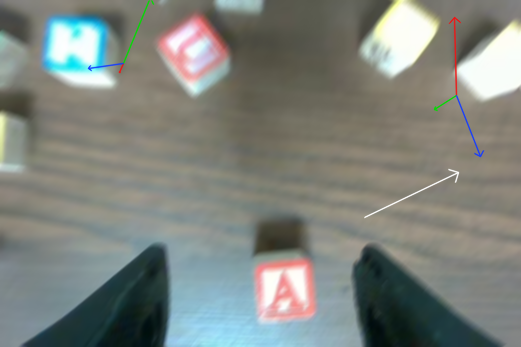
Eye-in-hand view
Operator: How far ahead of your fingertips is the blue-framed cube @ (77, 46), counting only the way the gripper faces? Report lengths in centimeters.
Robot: about 14.4 cm
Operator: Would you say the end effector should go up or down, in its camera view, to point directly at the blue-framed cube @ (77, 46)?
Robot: up
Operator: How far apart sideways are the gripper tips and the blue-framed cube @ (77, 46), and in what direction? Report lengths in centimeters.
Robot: left by 10.0 cm
